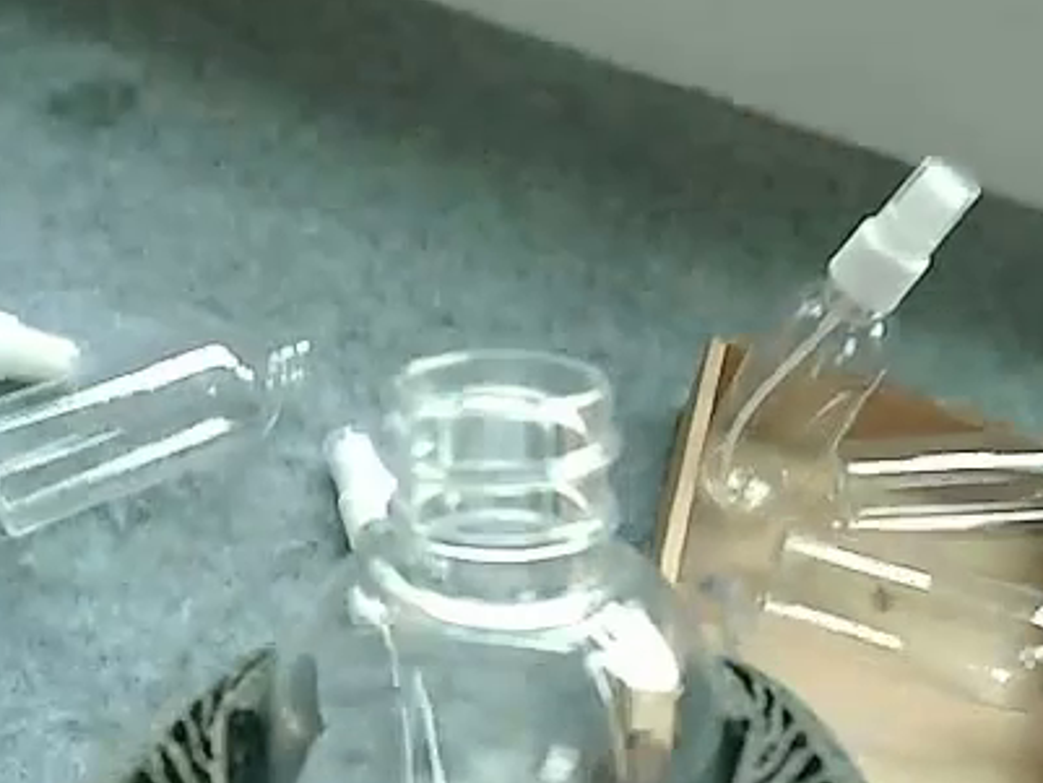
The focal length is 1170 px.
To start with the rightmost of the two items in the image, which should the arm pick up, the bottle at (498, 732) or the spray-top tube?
the spray-top tube
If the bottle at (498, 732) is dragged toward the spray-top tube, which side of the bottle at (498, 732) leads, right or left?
right
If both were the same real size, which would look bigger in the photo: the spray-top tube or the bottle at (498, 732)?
the bottle
